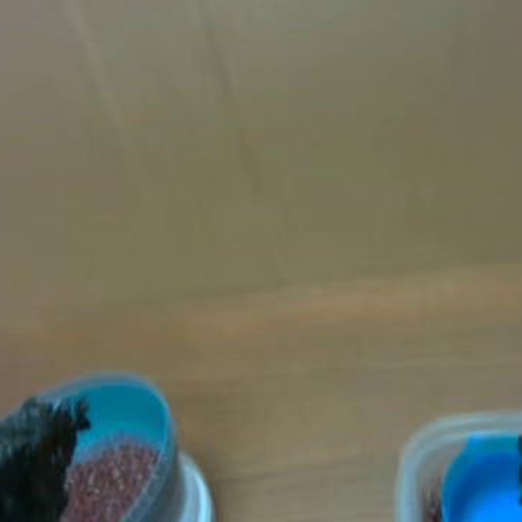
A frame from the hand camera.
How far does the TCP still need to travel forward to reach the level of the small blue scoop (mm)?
133 mm
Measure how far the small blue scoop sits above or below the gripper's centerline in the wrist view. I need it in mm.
Down 183 mm
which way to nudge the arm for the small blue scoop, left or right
Right
